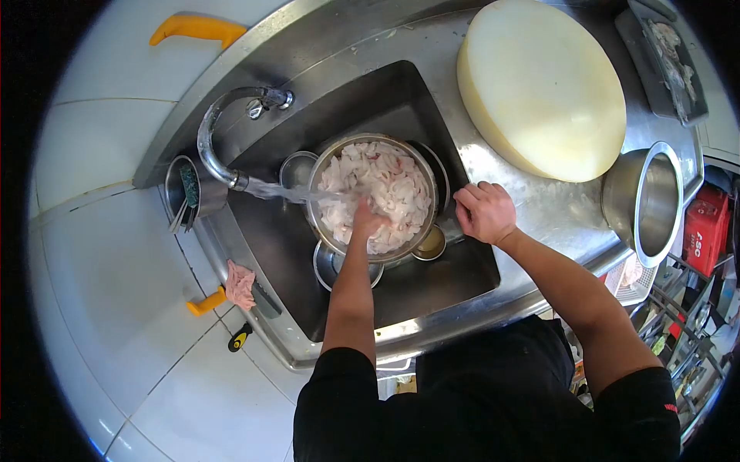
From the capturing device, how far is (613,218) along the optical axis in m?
0.345

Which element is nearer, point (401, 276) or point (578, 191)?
point (578, 191)

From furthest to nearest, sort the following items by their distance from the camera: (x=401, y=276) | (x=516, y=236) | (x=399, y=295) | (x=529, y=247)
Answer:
1. (x=401, y=276)
2. (x=399, y=295)
3. (x=516, y=236)
4. (x=529, y=247)

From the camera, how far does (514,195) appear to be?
0.411 meters

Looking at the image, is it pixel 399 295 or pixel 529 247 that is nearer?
pixel 529 247

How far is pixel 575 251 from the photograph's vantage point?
1.409 feet

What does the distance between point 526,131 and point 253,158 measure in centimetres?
71.8

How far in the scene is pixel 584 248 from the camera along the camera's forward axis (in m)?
0.426

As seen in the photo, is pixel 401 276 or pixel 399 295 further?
pixel 401 276

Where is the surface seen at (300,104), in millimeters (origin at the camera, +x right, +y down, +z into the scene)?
(-178, -259, 392)

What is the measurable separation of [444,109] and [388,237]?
1.332 ft

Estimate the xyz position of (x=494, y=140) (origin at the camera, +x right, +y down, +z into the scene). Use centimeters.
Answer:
(17.4, -15.7, 34.5)

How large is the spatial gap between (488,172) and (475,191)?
0.177ft

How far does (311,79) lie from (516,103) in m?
0.374

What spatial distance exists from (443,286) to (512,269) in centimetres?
21.3

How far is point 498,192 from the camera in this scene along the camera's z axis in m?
0.382

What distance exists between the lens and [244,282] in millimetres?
501

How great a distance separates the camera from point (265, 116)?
0.393m

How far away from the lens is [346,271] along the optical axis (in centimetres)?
50.4

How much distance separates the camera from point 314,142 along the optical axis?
27.36 inches

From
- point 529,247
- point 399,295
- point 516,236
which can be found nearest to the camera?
point 529,247

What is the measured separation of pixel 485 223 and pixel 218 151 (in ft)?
1.934

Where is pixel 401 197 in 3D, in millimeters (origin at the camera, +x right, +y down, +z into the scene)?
(30, -104, 653)
